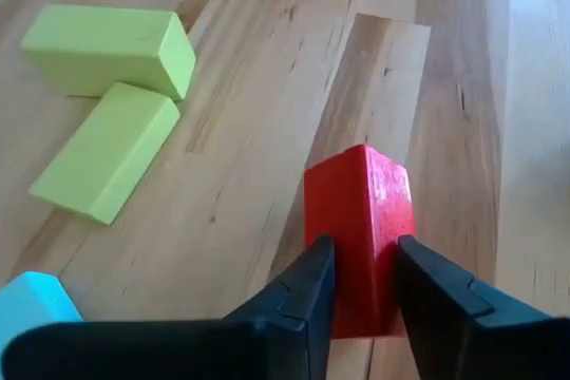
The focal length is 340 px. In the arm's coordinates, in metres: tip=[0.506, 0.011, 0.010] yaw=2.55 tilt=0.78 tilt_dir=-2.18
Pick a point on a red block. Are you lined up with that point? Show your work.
Red block: pixel (361, 226)
Going straight down, the gripper lands at: (368, 249)
Gap right in the image ≈ -0.003 m
Gap up in the image ≈ 0.001 m
Image right, in the arm's axes = (cos(yaw), sin(yaw)) = (cos(2.55), sin(2.55)) = (-0.830, 0.558)
Image up, in the arm's axes = (-sin(yaw), cos(yaw)) = (-0.558, -0.830)
Move = gap right · image right + gap up · image up = -0.003 · (-0.830, 0.558) + 0.001 · (-0.558, -0.830) = (0.002, -0.003) m
Target = tip + move = (0.506, 0.011) + (0.002, -0.003) = (0.508, 0.008) m
Length of the move = √(0.002² + (-0.003)²) = 0.004 m
Lined up (within 0.02 m)? 0.004 < 0.02, so yes
